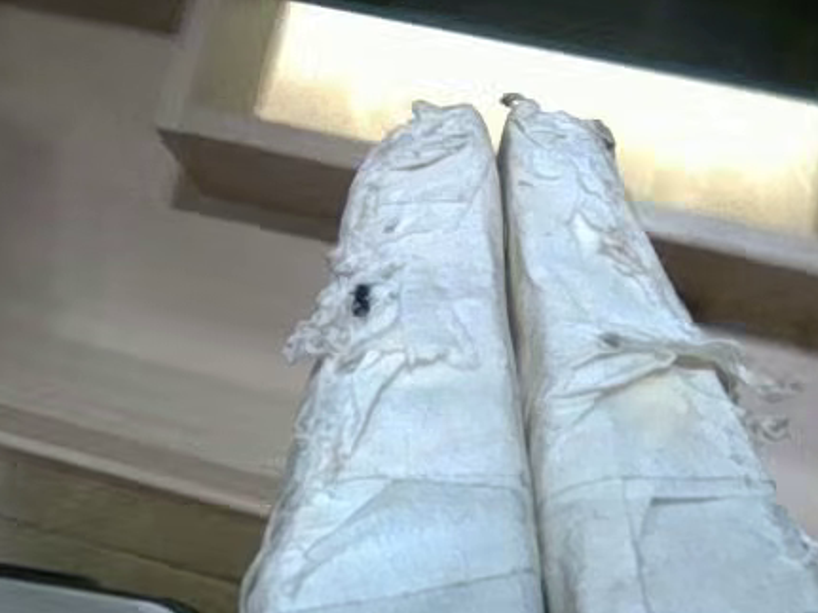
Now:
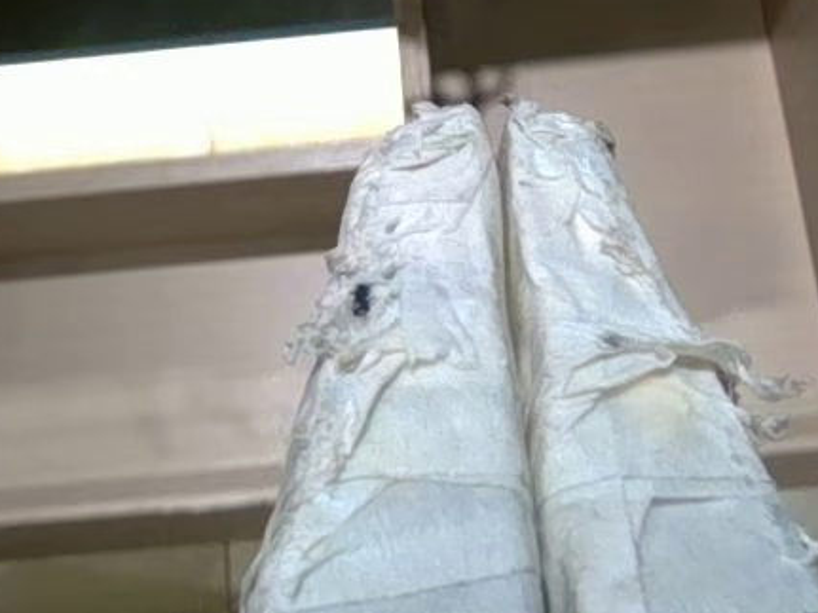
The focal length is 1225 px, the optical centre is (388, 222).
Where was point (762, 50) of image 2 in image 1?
out of view
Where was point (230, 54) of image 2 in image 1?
[643, 81]
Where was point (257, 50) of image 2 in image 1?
[672, 86]
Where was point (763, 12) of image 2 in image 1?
out of view
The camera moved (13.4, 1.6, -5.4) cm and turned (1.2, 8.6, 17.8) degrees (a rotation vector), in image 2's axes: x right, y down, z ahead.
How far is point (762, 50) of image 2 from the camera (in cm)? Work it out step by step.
Same point in image 1: out of view, so can't triangulate
Depth by eye ~ 86.7 cm
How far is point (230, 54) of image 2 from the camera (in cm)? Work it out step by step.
Same point in image 1: (643, 81)
Lens distortion: small
Without the rotation = (643, 81) rotated by (-1.2, -8.6, -17.8) degrees = (408, 67)
Disparity in x = 408 - 230 = 178 px
Pixels from centre = 408 - 388 = 20 px
Depth = (focal length * move right - pixels from centre * move ahead) / disparity = (1225 * 13.4 - 20 * (-5.4)) / 178 = (16415 - (-108)) / 178 = 16523 / 178 = 92.8 cm
